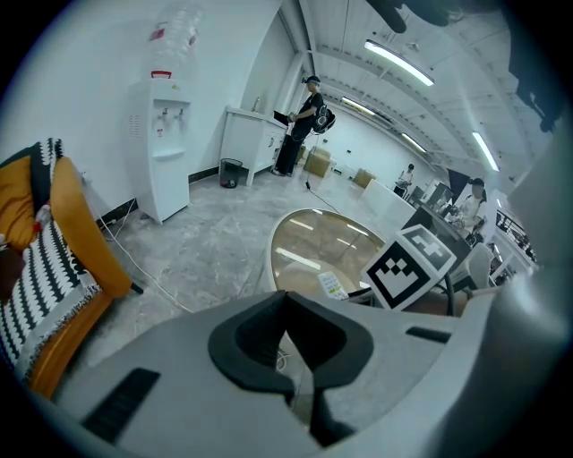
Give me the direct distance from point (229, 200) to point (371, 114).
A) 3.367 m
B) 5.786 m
B)
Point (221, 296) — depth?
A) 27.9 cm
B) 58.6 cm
B)
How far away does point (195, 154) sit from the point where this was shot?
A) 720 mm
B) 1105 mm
B)
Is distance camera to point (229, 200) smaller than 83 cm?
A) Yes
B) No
B)
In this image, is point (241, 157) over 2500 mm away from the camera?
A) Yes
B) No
B)
